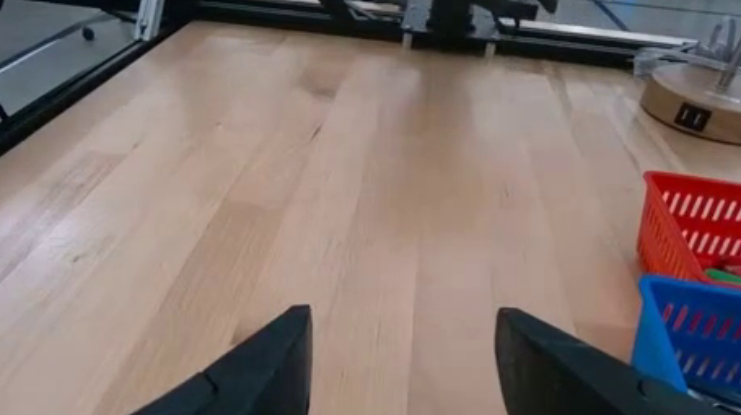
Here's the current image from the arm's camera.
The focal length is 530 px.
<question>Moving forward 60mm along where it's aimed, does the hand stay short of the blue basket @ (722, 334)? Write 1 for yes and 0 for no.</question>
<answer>1</answer>
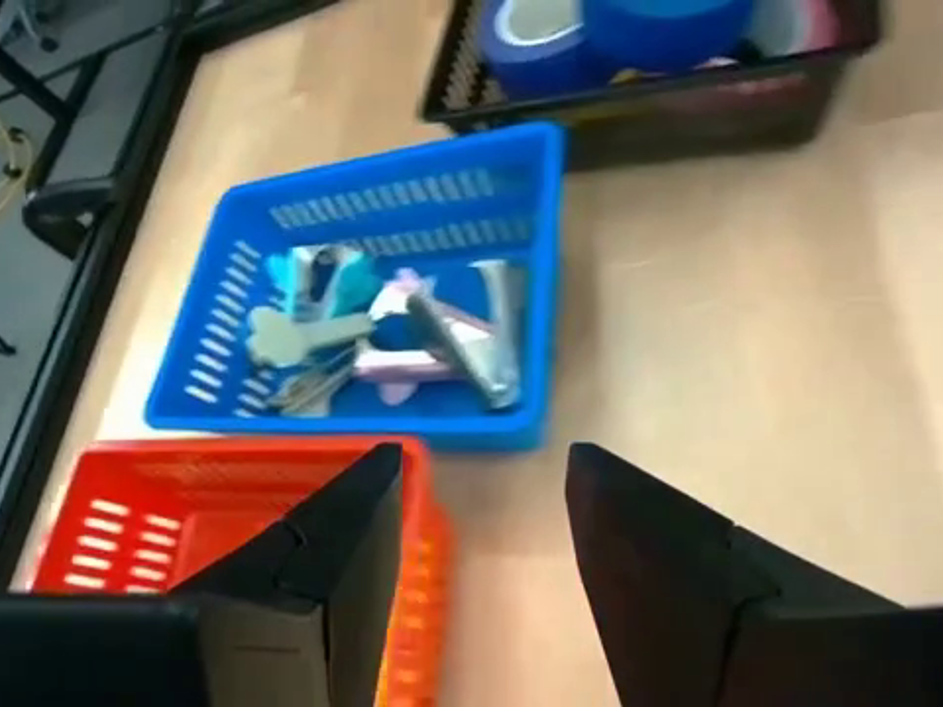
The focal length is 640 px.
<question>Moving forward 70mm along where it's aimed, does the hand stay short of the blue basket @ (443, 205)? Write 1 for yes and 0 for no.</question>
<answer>1</answer>
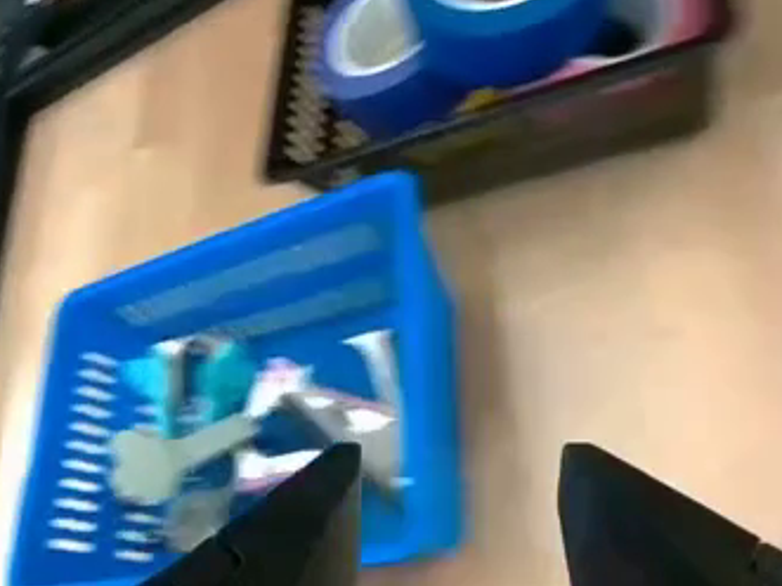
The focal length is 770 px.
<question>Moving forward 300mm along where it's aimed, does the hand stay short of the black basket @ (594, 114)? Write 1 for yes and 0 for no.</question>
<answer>0</answer>
